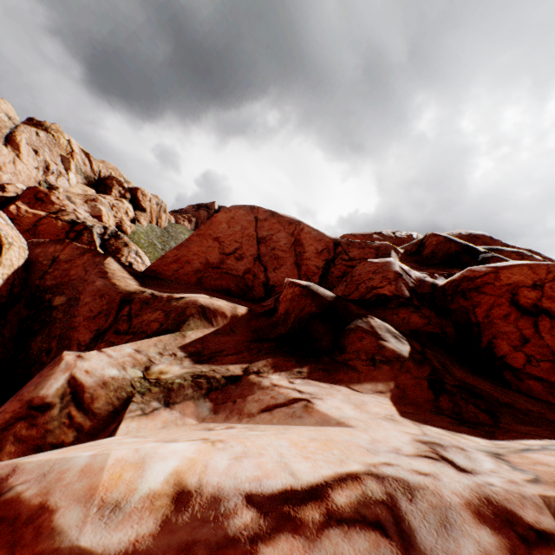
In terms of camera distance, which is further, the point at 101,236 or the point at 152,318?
the point at 101,236

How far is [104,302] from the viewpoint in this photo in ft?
45.8

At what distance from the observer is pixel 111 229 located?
24.6 m

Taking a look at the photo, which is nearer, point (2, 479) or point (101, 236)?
point (2, 479)

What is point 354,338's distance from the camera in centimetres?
1065

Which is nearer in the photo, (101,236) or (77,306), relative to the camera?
(77,306)

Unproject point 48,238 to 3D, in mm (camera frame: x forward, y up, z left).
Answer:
(20781, 2955, 17177)

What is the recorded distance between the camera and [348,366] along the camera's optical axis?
376 inches

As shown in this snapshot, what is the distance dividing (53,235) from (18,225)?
6.92ft

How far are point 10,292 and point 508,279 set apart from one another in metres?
24.7

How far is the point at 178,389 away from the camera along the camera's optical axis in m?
7.89

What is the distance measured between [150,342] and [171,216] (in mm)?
61793

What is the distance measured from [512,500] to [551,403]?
28.1 ft

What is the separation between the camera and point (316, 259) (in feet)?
73.3

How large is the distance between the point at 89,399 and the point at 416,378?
9.21m

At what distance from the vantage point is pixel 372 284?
1570cm

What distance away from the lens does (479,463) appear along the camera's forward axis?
4.19m

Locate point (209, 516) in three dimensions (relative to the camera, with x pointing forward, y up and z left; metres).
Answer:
(2.53, -2.17, 0.62)

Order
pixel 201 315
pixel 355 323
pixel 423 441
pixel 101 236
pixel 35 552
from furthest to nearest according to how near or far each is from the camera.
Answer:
pixel 101 236 → pixel 201 315 → pixel 355 323 → pixel 423 441 → pixel 35 552

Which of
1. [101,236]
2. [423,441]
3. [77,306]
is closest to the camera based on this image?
[423,441]

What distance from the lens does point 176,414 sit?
23.7ft

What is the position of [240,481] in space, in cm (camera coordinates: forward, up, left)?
(304, -224, 40)

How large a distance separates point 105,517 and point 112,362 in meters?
6.58
